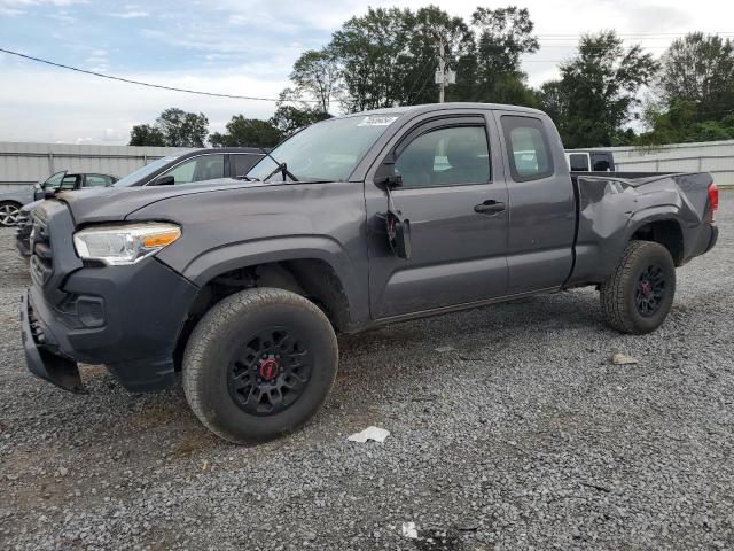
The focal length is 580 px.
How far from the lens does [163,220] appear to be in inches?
108

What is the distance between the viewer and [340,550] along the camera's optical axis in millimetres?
2240

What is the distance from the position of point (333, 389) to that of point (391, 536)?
157 centimetres

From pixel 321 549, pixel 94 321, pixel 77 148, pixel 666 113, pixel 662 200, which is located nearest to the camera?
pixel 321 549

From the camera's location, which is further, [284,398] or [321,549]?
[284,398]

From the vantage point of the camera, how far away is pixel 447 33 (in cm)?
6238

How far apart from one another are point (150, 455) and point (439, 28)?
64.8m

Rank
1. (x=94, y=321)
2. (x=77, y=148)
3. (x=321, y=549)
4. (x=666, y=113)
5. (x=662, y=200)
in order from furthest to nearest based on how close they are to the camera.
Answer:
(x=666, y=113), (x=77, y=148), (x=662, y=200), (x=94, y=321), (x=321, y=549)

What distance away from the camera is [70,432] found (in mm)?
3234

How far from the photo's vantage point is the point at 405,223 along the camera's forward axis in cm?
326

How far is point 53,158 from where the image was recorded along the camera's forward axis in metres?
21.8

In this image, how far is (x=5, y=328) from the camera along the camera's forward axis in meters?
5.30

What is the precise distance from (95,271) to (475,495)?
2009mm

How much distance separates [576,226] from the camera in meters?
4.35

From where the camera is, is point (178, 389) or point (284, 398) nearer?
point (284, 398)

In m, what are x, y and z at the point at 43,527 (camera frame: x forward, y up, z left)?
(2.40, -1.05, 1.35)

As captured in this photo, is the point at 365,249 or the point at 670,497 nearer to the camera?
the point at 670,497

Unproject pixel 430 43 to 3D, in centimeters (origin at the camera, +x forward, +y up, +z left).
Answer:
(5866, 2366, -648)

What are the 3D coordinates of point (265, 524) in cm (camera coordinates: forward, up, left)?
(241, -104, 42)

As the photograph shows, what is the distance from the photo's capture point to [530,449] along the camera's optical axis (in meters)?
2.98

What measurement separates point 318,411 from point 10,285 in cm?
597

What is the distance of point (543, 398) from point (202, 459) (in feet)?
6.78

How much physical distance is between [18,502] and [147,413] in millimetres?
930
